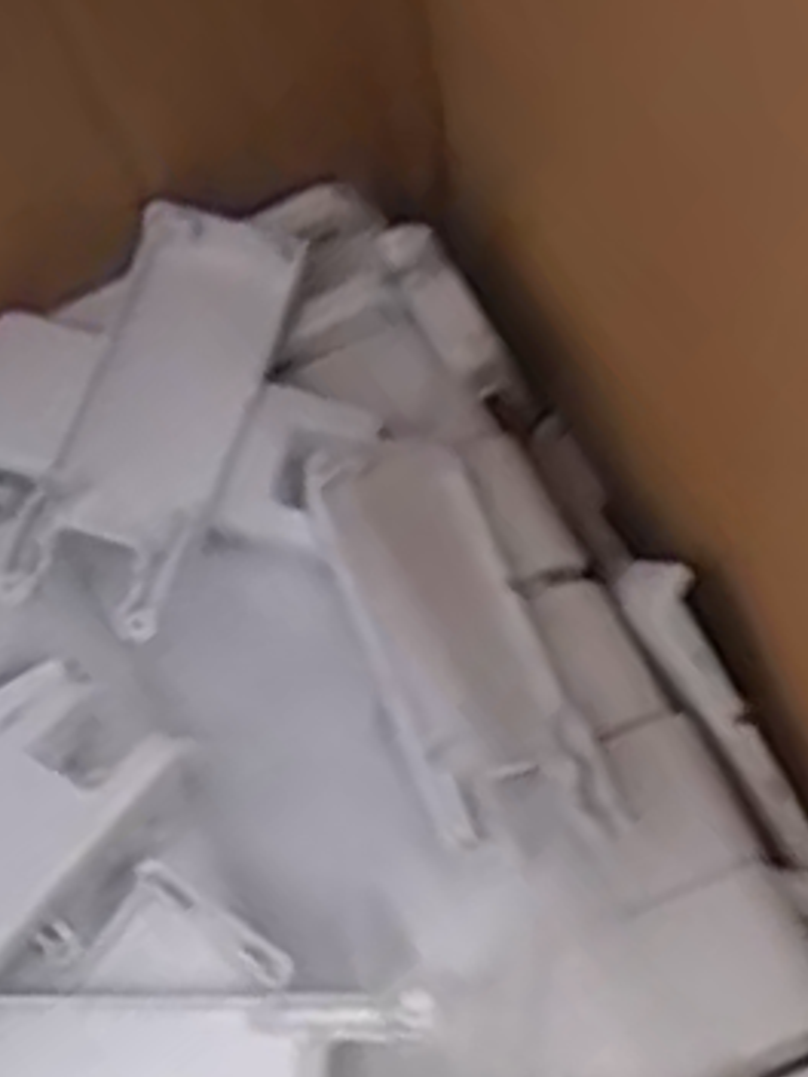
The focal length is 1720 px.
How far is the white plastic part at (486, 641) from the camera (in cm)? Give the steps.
Edge pixels: (391, 439), (590, 842)
Actual span: about 9.9 cm
Span in pixels = sqrt((590 - 391)^2 + (842 - 439)^2) = 449 px
Distance from the camera = focal length * actual span / span in pixels = 1720 * 9.9 / 449 = 37.9 cm
